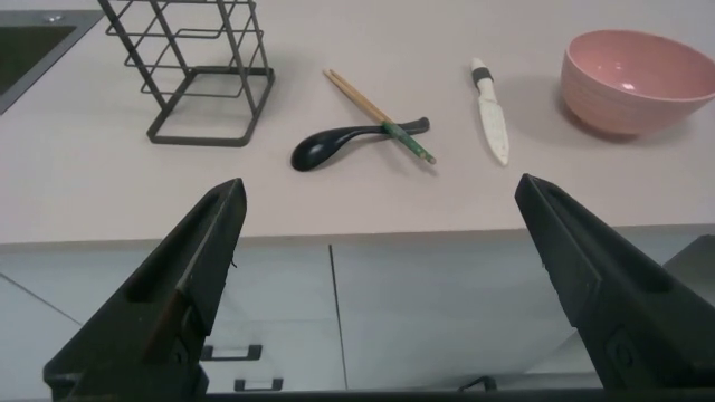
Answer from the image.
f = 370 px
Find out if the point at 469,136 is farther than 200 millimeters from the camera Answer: Yes.
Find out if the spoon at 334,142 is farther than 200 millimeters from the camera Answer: Yes.
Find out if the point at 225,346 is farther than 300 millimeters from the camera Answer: Yes.
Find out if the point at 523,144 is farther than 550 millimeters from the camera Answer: No.
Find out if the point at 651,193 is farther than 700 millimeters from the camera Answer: No.
